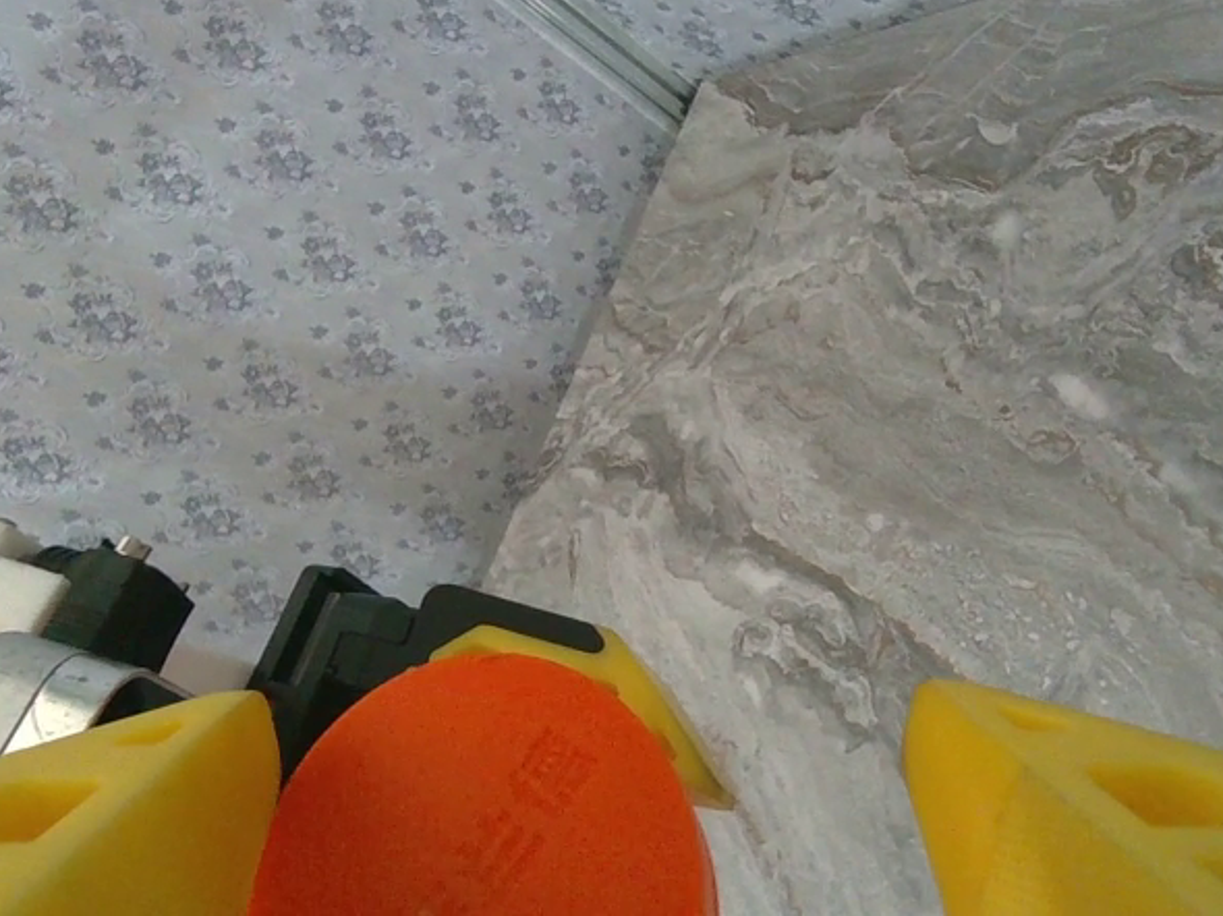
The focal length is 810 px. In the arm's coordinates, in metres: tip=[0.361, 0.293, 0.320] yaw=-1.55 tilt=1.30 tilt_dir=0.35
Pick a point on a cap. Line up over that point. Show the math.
Cap: pixel (486, 794)
Where the gripper would land: (590, 726)
Gap right in the picture ≈ -0.005 m
Gap up in the picture ≈ -0.008 m
Picture right, in the arm's axes = (cos(yaw), sin(yaw)) = (cos(-1.55), sin(-1.55)) = (0.021, -1.000)
Picture up, in the arm's axes = (-sin(yaw), cos(yaw)) = (1.000, 0.021)
Move = gap right × picture right + gap up × picture up = -0.005 × (0.021, -1.000) + (-0.008) × (1.000, 0.021) = (-0.008, 0.005) m
Target = tip + move = (0.361, 0.293) + (-0.008, 0.005) = (0.353, 0.298) m
Length of the move = √((-0.008)² + 0.005²) = 0.009 m
Already lined up (within 0.02 m)? 0.009 < 0.02, so yes
